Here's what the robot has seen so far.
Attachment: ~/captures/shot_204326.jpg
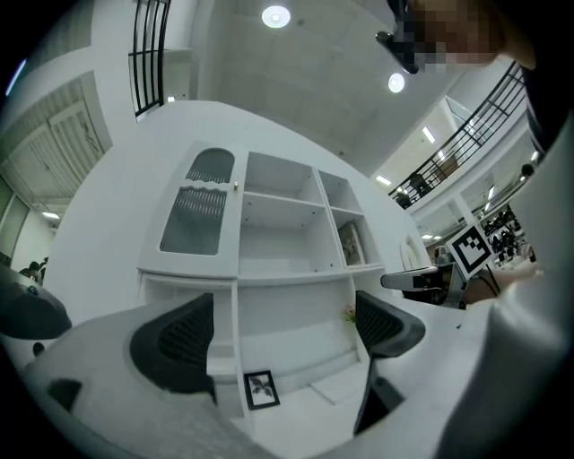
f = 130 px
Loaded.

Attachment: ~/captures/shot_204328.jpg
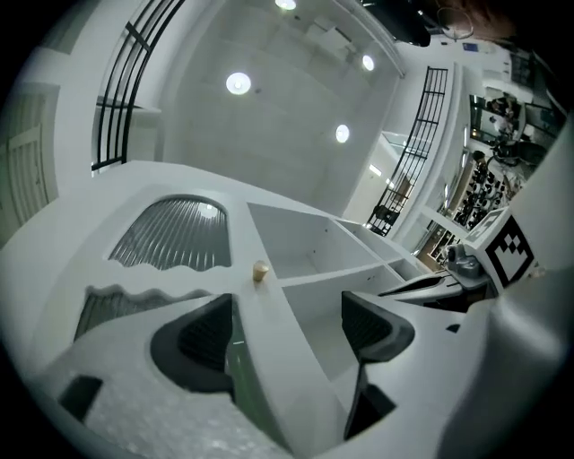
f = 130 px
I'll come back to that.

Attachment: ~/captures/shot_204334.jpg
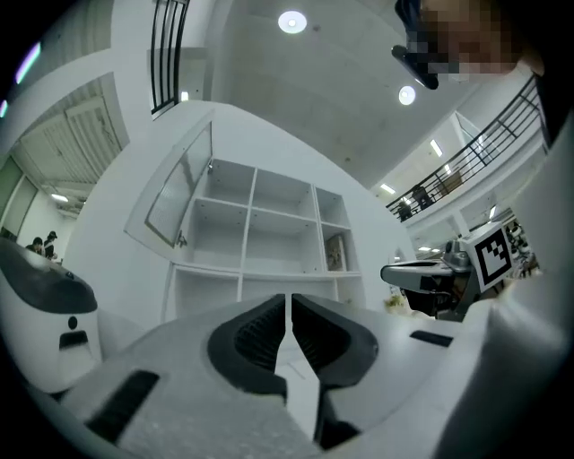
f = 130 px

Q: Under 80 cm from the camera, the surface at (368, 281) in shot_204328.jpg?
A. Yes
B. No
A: A.
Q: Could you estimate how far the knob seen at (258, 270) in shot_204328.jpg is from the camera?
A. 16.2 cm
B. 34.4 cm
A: A.
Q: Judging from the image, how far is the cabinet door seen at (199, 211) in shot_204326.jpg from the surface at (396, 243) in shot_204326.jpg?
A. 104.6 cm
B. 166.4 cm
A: B.
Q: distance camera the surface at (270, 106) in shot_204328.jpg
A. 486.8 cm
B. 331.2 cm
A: B.
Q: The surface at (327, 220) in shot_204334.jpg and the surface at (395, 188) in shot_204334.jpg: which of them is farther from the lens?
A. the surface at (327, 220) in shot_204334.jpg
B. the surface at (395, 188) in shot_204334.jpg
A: B.
